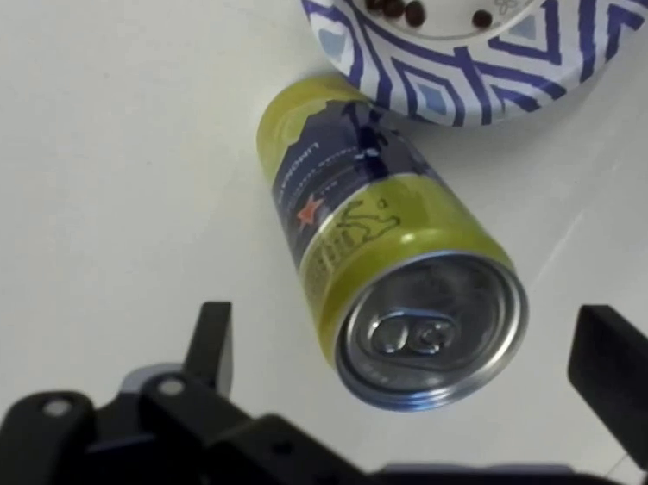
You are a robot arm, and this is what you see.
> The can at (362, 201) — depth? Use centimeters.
Estimated at 18.1cm.
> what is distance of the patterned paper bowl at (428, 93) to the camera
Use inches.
It's about 10.2in away.
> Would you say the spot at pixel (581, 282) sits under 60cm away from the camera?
Yes
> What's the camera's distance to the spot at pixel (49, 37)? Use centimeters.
Around 24.5cm.
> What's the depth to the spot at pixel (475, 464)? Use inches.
Around 17.9in.
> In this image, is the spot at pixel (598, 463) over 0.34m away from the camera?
Yes
